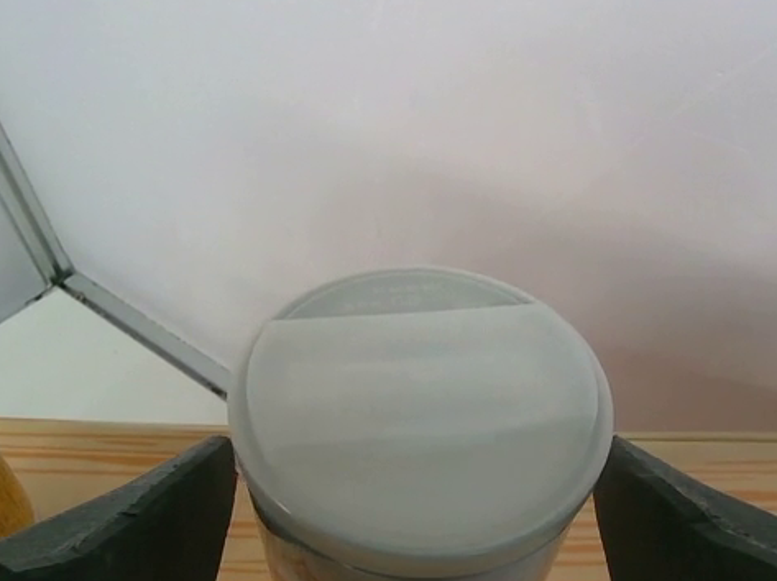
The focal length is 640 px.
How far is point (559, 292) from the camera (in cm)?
34.4
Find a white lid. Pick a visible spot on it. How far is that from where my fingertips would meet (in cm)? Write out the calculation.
Where the fingertips would meet: pixel (412, 451), depth ≈ 14.9 cm
White lid: pixel (421, 412), depth ≈ 10.4 cm
Ahead = object depth - fingertip depth = 10.4 - 14.9 = -4.5 cm
Right of the fingertips ≈ 0.2 cm
Down from the fingertips ≈ -1.1 cm
Straight-line distance = sqrt(ahead^2 + right^2 + down^2) = sqrt((-4.5)^2 + 0.2^2 + (-1.1)^2) = 4.6 cm
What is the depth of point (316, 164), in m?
0.390
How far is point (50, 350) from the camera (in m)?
0.674
